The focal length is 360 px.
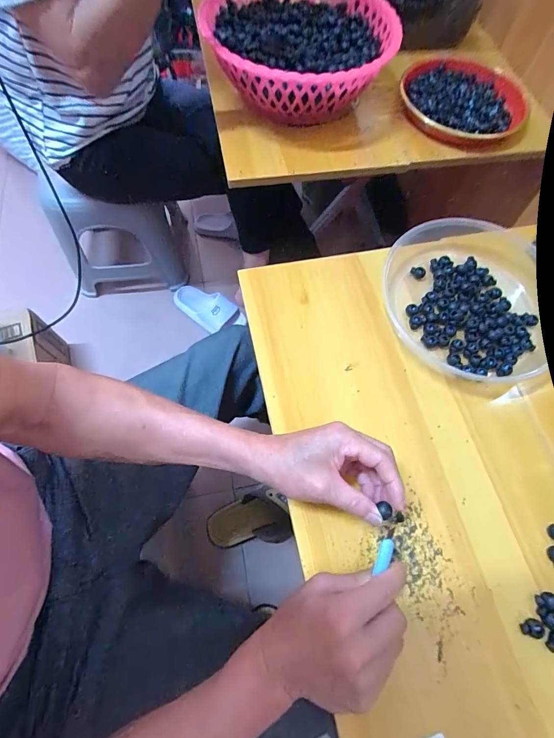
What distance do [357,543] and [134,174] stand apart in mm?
797

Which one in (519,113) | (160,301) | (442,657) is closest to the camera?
(442,657)

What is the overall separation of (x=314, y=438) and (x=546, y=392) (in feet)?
1.00

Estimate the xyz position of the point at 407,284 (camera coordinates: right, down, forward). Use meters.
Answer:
(0.173, -0.112, 0.480)

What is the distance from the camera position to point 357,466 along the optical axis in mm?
354

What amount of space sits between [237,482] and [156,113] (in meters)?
0.76

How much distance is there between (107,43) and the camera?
547 millimetres

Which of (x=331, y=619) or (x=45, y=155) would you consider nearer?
(x=331, y=619)

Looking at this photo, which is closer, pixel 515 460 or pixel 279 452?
pixel 279 452

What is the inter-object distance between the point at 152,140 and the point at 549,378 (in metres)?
0.78

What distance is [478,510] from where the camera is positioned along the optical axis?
37.4 cm

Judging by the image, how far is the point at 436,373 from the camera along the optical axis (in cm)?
43.0

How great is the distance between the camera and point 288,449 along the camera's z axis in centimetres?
32.8

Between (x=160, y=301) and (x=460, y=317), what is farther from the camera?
(x=160, y=301)

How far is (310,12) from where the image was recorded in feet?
1.91

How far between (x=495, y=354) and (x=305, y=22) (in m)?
0.59

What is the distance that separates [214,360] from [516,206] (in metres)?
0.77

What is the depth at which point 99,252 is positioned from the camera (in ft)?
2.98

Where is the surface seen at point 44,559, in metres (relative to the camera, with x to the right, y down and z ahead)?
(-0.225, 0.184, 0.349)

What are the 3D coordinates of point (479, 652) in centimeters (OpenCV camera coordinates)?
(18.3, 25.7, 32.8)

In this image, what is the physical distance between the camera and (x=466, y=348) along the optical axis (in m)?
0.44

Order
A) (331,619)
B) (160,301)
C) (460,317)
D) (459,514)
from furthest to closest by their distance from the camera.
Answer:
(160,301) > (460,317) > (459,514) > (331,619)

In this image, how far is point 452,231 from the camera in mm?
512
